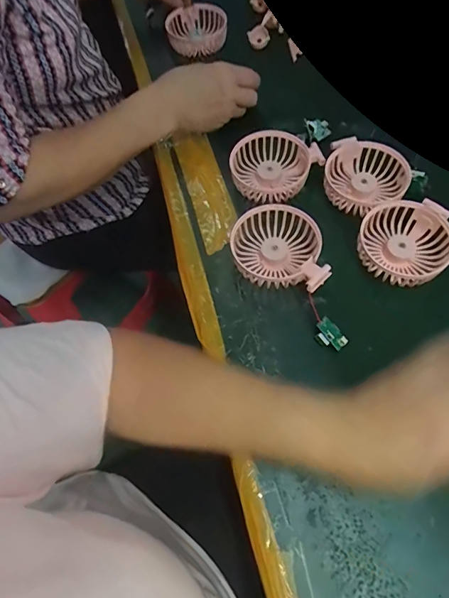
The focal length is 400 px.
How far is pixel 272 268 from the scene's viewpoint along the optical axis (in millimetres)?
413

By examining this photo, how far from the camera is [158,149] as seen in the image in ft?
1.641

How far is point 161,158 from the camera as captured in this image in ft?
1.614

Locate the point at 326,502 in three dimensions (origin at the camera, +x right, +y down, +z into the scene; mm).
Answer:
(82, 163, 320)

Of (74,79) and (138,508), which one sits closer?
(138,508)

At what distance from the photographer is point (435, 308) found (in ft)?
1.278

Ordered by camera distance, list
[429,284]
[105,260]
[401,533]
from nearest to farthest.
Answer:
[401,533] < [429,284] < [105,260]

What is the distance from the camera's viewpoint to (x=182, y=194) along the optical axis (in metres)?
0.472

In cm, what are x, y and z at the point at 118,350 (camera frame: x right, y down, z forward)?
(-9.4, 4.6, 35.3)

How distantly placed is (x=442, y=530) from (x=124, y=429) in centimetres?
26.1

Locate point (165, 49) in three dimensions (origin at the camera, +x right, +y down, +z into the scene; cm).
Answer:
(-9.1, -38.2, 60.3)

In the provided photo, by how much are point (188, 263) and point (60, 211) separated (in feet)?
0.854

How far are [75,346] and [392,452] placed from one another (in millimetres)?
230

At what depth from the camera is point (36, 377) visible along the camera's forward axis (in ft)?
0.842

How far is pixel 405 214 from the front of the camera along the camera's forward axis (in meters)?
0.413

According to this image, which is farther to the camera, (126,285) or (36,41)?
(126,285)

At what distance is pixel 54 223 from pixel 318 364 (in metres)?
0.427

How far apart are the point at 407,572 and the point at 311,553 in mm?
70

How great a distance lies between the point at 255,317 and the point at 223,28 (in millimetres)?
452

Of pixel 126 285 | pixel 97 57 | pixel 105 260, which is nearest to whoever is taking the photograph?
pixel 97 57

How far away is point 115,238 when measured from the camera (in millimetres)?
742

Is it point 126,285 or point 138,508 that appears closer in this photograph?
point 138,508

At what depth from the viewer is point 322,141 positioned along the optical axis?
48.6 centimetres
